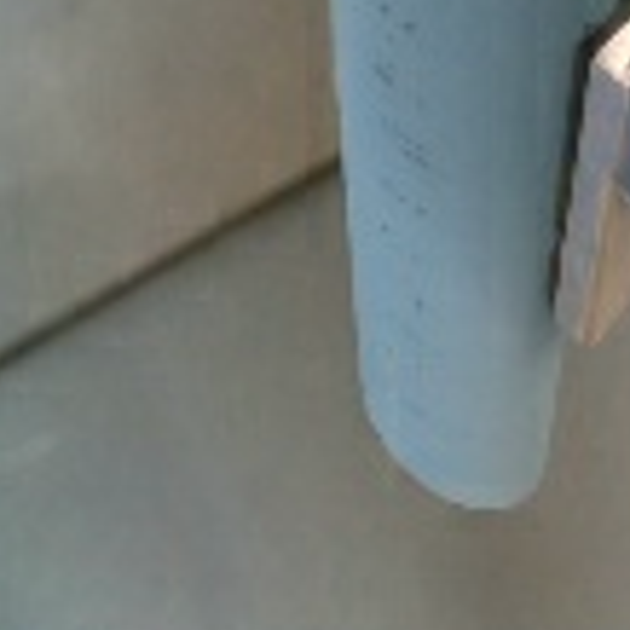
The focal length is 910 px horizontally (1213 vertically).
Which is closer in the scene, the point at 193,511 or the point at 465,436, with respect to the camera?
the point at 465,436

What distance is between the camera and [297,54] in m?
0.339

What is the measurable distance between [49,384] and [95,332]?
2.0 cm

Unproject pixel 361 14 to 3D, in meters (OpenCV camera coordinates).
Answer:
(0.006, -0.029, 0.116)

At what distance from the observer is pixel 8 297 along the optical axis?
317 mm

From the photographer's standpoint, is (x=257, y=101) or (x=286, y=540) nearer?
(x=286, y=540)

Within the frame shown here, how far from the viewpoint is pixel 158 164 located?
32.7cm

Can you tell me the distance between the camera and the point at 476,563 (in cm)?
27.1

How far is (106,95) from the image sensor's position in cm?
32.0

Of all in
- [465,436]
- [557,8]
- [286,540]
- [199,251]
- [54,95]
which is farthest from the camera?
[199,251]

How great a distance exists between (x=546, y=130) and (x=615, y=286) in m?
0.025

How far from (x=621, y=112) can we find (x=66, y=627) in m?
0.220

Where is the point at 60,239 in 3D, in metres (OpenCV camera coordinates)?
(-0.085, -0.019, 0.320)

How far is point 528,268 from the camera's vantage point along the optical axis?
135 millimetres

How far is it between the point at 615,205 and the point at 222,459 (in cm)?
19.7

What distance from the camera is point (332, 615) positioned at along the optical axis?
26.8 centimetres

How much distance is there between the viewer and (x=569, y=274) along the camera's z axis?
13.1cm

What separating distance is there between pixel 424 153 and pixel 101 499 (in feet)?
0.658

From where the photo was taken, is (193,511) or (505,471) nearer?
(505,471)

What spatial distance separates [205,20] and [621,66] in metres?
0.239

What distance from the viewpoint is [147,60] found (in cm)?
32.3

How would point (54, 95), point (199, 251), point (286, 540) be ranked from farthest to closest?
point (199, 251), point (54, 95), point (286, 540)

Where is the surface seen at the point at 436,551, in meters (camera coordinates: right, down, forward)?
(0.037, 0.054, 0.274)
